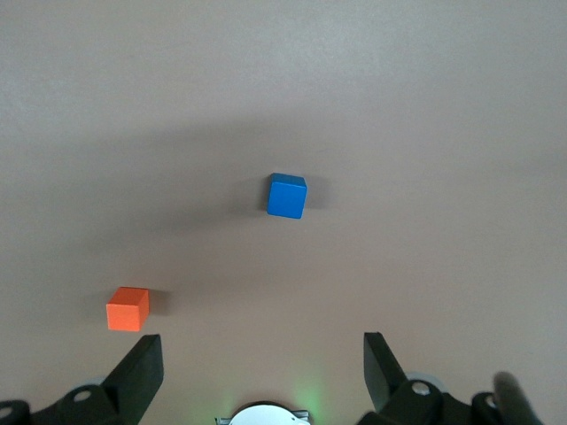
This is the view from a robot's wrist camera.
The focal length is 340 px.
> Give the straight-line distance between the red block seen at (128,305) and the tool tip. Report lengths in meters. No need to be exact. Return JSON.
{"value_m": 0.44}
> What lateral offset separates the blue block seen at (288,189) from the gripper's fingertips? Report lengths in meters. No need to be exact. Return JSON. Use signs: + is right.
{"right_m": 0.02}
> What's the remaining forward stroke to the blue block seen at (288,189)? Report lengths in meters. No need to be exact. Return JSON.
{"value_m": 0.32}
